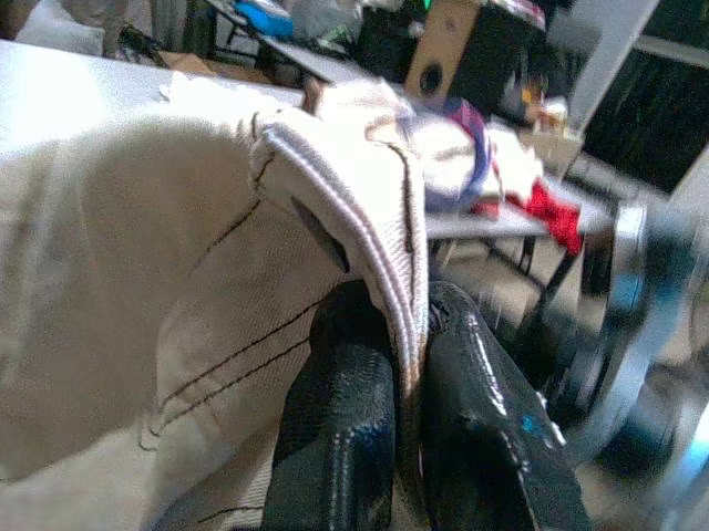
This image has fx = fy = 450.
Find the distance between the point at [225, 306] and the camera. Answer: It's roughly 0.114 m from the lens.
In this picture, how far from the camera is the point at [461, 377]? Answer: It's 0.061 m away.
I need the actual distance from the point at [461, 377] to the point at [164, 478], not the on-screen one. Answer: My estimate is 0.103 m.
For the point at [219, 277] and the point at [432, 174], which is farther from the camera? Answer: I think the point at [432, 174].
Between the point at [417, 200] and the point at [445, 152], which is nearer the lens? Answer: It's the point at [417, 200].
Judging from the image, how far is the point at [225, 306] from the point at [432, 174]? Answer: It comes to 0.643 m.
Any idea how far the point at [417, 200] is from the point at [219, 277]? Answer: Somewhere around 0.062 m.
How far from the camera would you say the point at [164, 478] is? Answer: Around 0.124 m.
